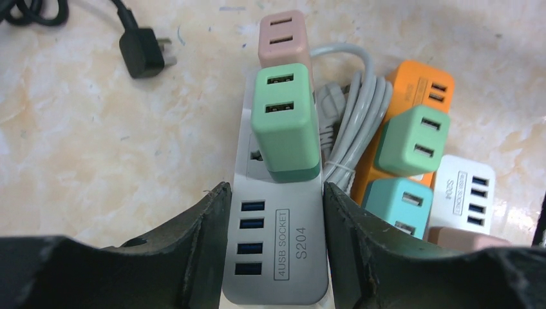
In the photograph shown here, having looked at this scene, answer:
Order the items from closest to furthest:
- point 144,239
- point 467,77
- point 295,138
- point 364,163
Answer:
point 144,239 < point 295,138 < point 364,163 < point 467,77

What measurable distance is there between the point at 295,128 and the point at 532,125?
276 mm

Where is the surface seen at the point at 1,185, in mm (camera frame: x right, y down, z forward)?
(-223, 25, 223)

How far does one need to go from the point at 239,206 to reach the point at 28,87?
23.2 centimetres

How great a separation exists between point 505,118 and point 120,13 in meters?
0.349

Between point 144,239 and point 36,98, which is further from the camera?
point 36,98

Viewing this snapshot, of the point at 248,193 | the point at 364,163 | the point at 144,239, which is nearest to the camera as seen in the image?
the point at 144,239

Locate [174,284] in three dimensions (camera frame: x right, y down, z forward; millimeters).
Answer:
(-26, 32, 69)

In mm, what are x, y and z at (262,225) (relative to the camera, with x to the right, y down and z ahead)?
(-7, 35, 135)

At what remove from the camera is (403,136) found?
0.172 meters

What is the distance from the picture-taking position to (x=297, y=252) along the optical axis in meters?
0.127

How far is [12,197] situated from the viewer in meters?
0.222

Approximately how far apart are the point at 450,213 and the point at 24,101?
1.178 feet

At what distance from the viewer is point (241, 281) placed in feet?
0.407

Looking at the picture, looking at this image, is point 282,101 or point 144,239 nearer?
point 144,239

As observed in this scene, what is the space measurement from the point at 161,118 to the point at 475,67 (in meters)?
0.295

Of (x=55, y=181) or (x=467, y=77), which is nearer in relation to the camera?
(x=55, y=181)

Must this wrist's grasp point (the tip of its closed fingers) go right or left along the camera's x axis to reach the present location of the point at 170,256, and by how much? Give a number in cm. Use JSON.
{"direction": "left", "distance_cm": 2.6}

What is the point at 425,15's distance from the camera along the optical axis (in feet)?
0.885

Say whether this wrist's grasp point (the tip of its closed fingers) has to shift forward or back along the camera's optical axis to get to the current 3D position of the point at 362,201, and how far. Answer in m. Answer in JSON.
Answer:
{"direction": "forward", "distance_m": 0.051}

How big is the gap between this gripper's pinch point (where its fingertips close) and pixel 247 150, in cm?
2.8

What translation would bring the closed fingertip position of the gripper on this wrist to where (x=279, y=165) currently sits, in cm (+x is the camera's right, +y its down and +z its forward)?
(0.1, -1.4, -1.9)

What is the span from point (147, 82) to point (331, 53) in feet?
0.553

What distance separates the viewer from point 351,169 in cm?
20.3

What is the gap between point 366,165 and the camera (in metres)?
0.207

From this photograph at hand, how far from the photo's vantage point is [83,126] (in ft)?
0.767

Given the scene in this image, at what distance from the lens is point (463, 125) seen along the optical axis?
254 millimetres
